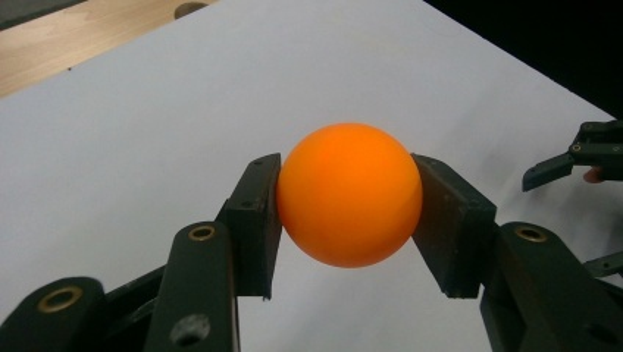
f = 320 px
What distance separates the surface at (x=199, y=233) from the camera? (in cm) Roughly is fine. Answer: 7
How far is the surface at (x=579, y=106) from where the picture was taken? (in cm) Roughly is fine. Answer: 38
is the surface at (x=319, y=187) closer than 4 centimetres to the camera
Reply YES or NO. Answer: NO
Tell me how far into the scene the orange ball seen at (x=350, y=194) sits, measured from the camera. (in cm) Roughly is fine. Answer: 8
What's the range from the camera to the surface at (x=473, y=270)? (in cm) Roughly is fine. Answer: 8
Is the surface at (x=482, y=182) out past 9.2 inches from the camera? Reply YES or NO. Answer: YES
